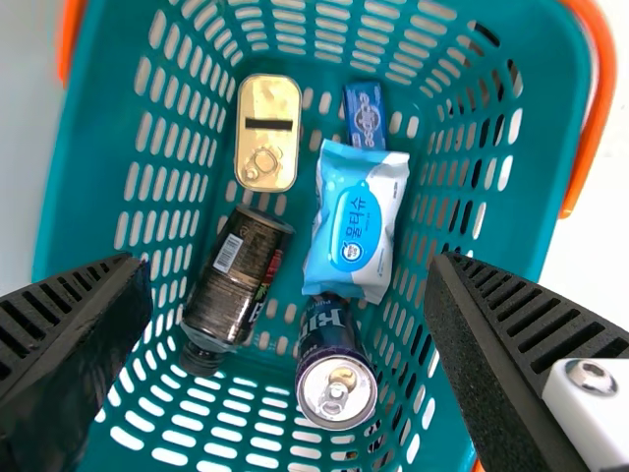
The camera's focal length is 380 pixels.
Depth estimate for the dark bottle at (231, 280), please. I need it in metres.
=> ~0.335 metres.
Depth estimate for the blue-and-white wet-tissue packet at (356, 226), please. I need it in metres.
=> ~0.341 metres.
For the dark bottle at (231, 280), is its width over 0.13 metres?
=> No.
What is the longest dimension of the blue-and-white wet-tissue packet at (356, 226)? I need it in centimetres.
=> ~14.4 centimetres.
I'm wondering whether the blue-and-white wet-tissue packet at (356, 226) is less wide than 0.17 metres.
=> Yes.
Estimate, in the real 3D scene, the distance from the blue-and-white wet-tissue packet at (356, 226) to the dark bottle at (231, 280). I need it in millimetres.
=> ~119 millimetres.
